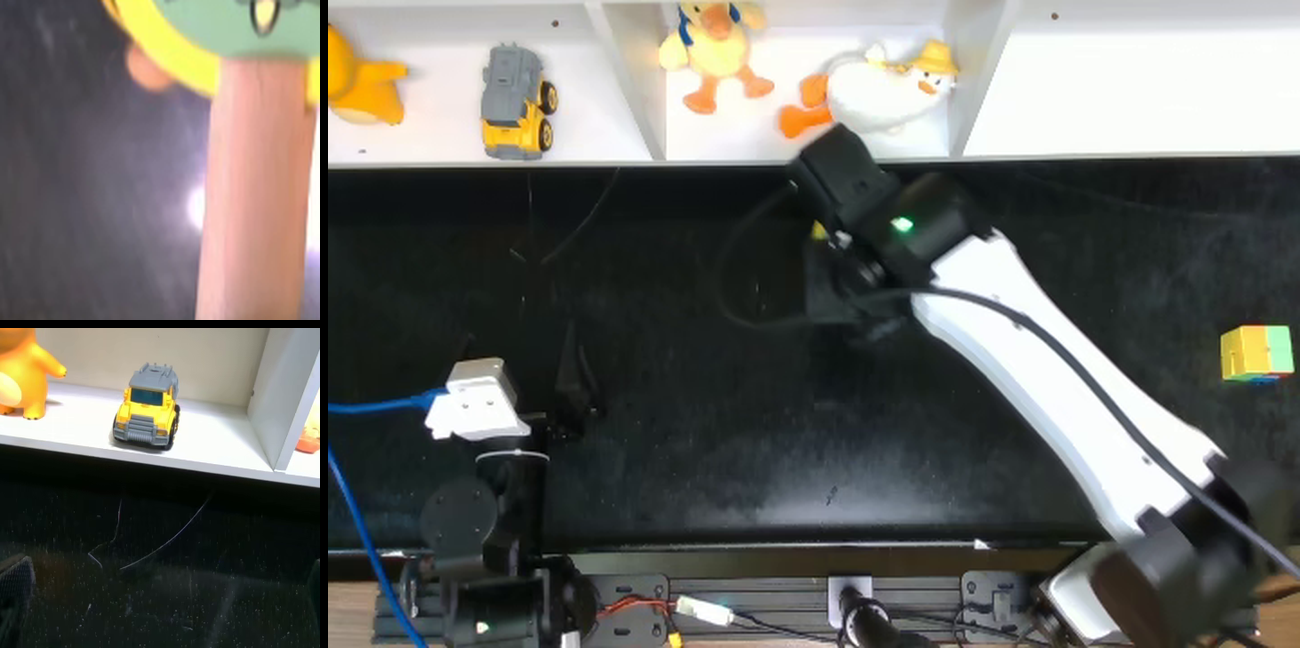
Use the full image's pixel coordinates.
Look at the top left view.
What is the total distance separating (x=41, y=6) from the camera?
0.748 ft

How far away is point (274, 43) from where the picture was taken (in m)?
0.090

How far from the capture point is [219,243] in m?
0.092

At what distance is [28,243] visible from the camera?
0.259 meters

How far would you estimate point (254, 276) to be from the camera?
3.49 inches

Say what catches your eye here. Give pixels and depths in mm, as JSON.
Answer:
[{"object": "wooden handle", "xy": [252, 229], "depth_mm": 88}]

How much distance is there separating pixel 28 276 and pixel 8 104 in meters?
0.072

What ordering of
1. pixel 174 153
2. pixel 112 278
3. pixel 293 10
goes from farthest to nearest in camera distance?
pixel 112 278 → pixel 174 153 → pixel 293 10

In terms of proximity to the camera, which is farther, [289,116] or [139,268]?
[139,268]

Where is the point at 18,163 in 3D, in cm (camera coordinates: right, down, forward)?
(-5.4, 0.1, 24.8)

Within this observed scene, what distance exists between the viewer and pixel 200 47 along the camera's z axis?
0.309ft

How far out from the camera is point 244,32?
0.299 ft

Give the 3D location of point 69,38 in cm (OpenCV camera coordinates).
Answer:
(-3.2, -4.3, 22.9)

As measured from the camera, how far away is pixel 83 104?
0.771 feet

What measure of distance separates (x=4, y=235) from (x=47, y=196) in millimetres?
27

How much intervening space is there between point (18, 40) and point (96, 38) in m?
0.030

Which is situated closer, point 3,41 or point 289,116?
point 289,116
